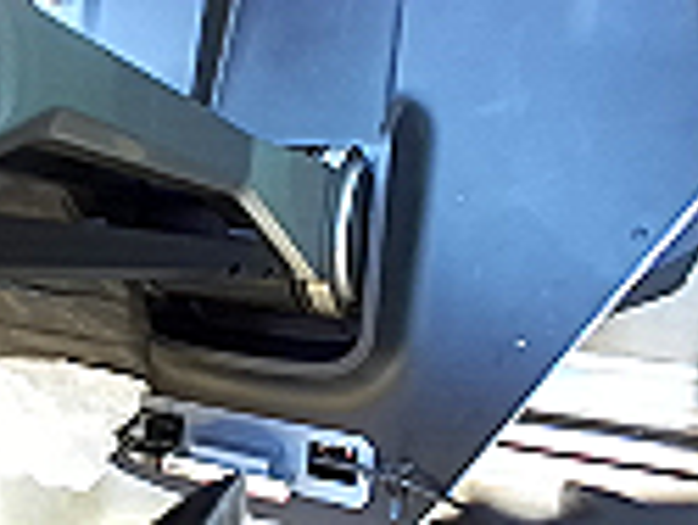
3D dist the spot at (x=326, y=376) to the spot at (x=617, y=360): 42cm.
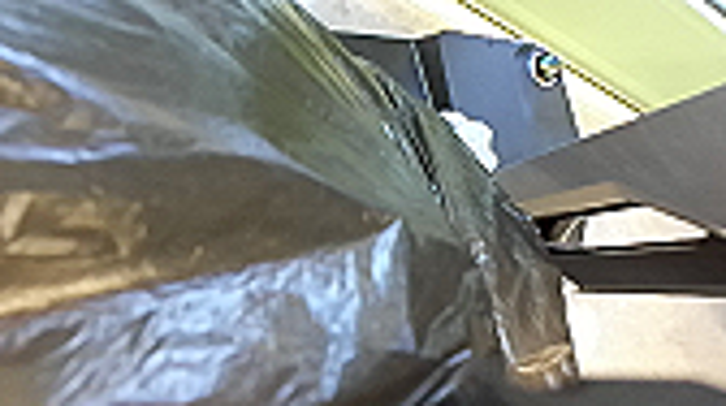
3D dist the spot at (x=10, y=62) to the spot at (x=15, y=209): 3cm.
